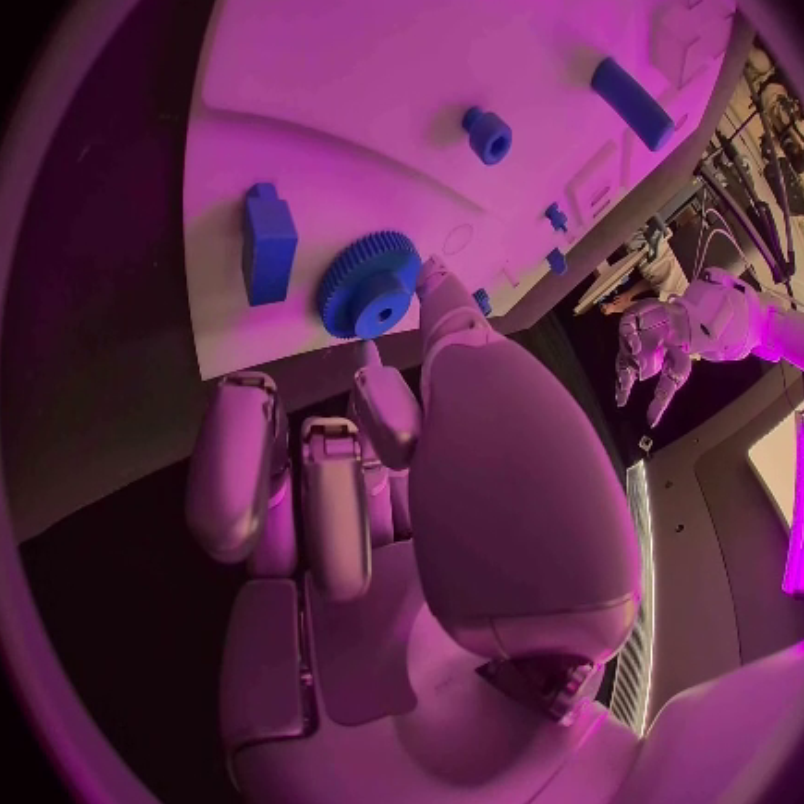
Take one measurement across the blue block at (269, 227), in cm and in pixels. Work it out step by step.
Actual size ~ 3.2 cm
Endpoints: (269, 183), (269, 304)
Apparent size = 304 - 183 = 121 px
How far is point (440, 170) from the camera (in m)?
0.083
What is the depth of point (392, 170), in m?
0.083
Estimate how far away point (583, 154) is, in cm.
12.7
